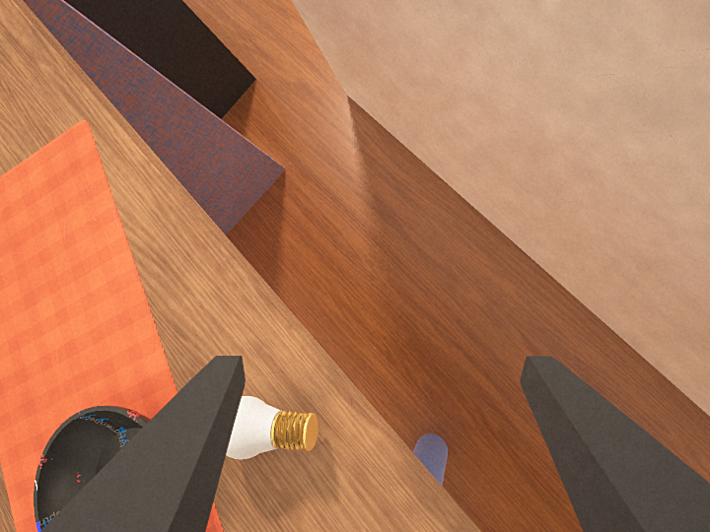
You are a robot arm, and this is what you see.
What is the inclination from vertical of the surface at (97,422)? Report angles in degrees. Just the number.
34
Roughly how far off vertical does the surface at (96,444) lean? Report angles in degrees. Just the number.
44
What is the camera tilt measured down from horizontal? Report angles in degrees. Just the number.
73
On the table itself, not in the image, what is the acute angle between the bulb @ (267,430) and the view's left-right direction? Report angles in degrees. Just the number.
1
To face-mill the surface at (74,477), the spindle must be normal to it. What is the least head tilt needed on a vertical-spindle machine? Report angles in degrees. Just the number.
50
